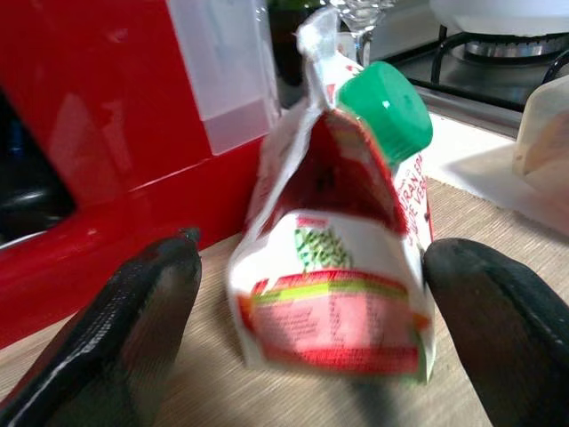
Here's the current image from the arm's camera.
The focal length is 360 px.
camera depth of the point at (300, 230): 12 centimetres
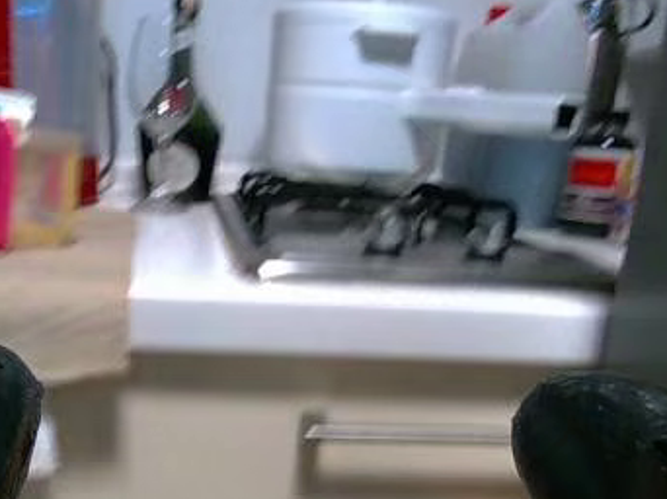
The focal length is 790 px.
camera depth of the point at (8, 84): 76 centimetres
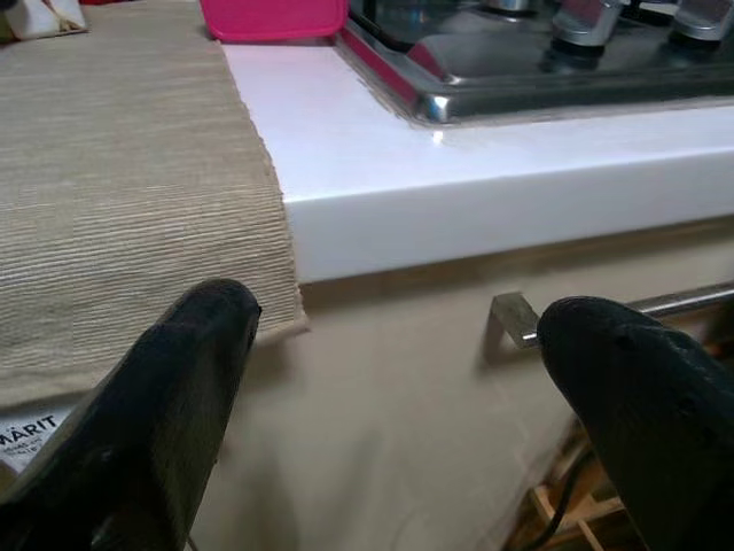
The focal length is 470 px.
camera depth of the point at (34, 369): 15 centimetres
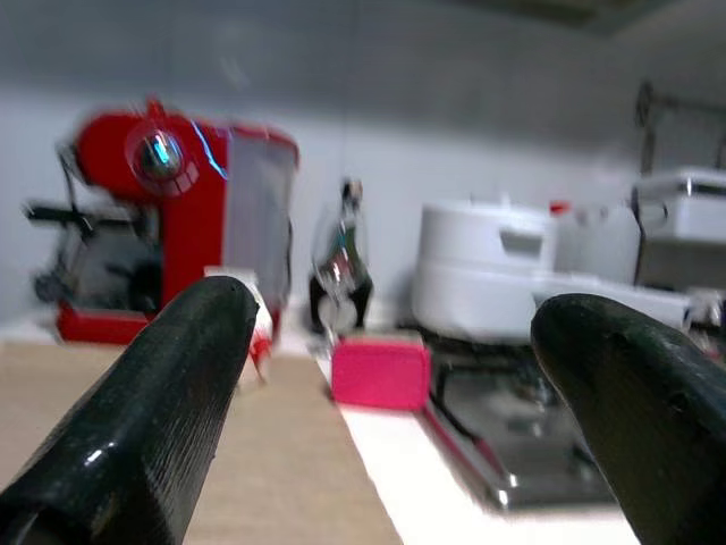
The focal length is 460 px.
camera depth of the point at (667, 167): 91 centimetres
